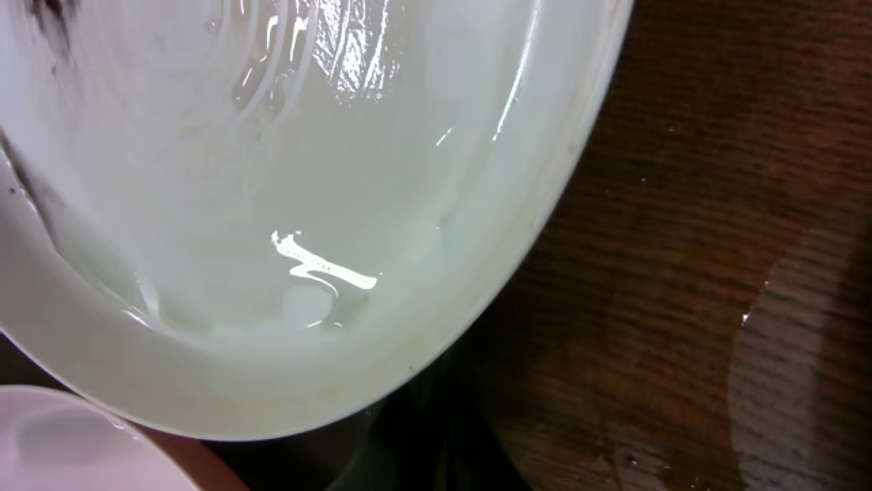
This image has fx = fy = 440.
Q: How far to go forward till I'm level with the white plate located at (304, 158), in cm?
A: The white plate located at (304, 158) is 3 cm ahead.
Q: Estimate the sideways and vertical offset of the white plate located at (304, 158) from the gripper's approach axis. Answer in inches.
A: The sideways and vertical offset from the gripper's axis to the white plate located at (304, 158) is 1 in left and 2 in up.
